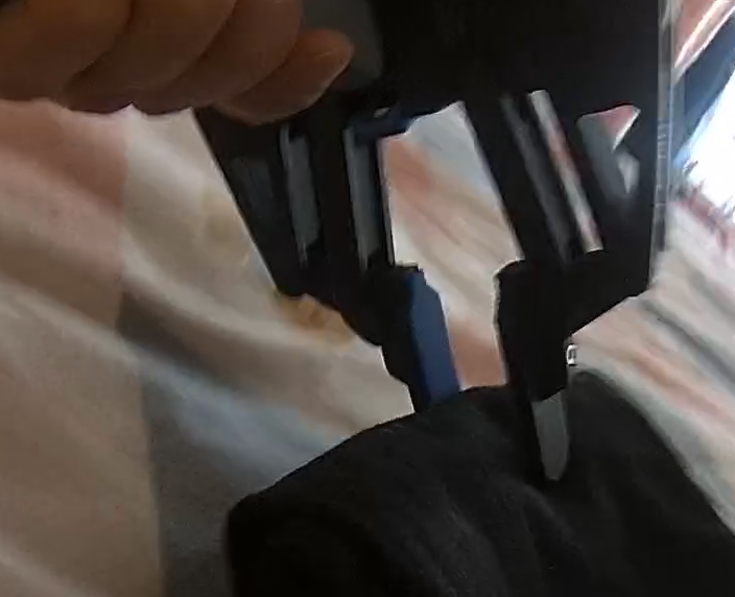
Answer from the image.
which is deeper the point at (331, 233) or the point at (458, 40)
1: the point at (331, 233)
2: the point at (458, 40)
1
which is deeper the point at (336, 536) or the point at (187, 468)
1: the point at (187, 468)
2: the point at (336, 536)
1
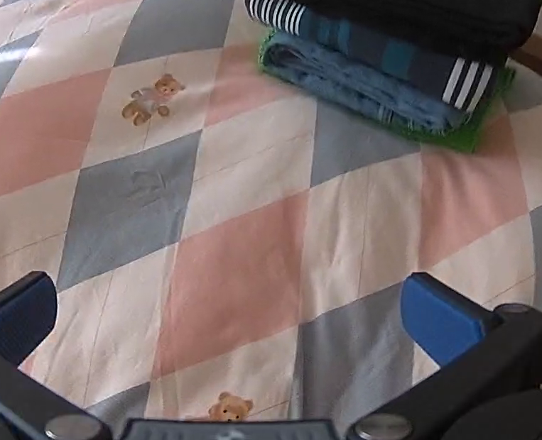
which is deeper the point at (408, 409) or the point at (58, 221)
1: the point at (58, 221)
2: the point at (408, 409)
1
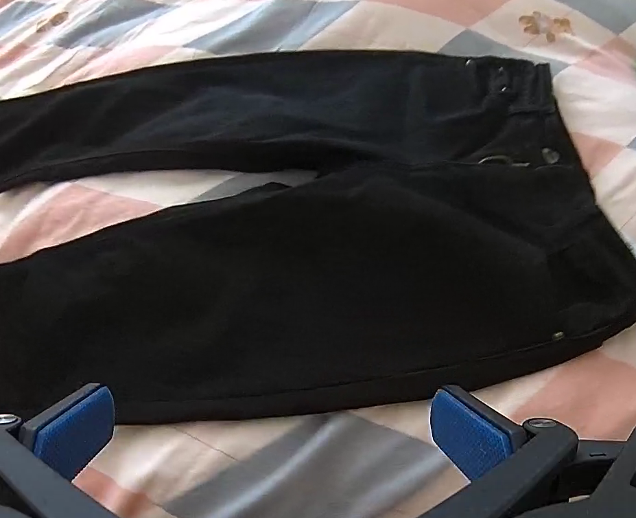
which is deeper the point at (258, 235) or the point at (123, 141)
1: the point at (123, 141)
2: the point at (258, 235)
1
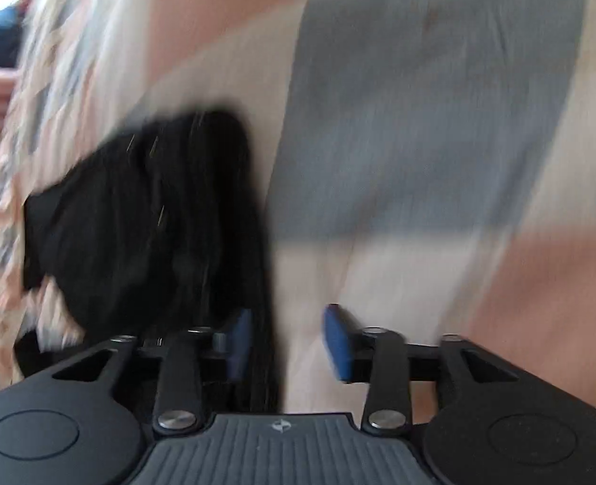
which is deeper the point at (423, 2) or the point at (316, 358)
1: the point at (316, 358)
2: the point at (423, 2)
1
